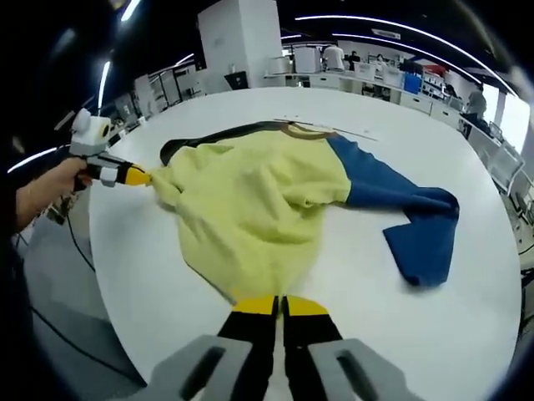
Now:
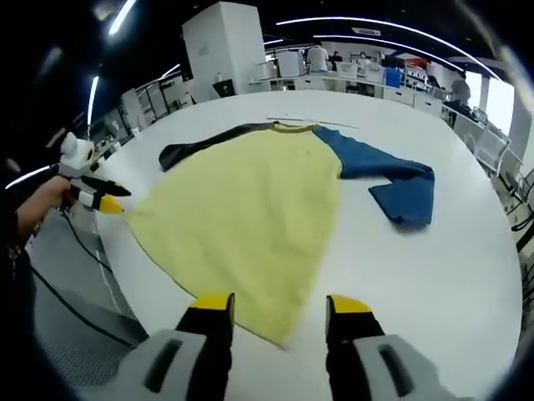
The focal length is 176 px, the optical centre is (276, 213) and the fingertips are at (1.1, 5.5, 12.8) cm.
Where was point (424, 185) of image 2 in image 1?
[446, 227]
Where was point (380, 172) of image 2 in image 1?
[396, 204]
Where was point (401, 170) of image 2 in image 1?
[422, 205]
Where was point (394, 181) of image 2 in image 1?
[412, 220]
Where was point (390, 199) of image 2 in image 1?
[405, 246]
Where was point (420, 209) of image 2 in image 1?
[438, 262]
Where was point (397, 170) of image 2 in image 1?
[417, 205]
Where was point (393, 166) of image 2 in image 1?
[413, 199]
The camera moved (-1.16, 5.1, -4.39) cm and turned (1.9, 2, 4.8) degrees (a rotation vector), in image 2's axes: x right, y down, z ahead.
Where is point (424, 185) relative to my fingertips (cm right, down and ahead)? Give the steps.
In image 1: (446, 227)
Lens distortion: too large to triangulate
Estimated depth ≈ 20.8 cm
Right of the camera ≈ 24.0 cm
Down from the camera ≈ -4.5 cm
Offset = (right, down, depth) − fingertips = (24.0, -4.5, 20.8) − (1.1, 5.5, 12.8) = (22.9, -10.0, 8.0) cm
Is that point where the fingertips would close? no
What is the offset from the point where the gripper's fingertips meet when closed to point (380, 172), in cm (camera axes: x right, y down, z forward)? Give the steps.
In image 1: (396, 204)
Lens distortion: too large to triangulate
Estimated depth ≈ 25.0 cm
Right of the camera ≈ 17.2 cm
Down from the camera ≈ -6.8 cm
Offset = (right, down, depth) − fingertips = (17.2, -6.8, 25.0) − (1.1, 5.5, 12.8) = (16.1, -12.3, 12.2) cm
Is that point where the fingertips would close? no
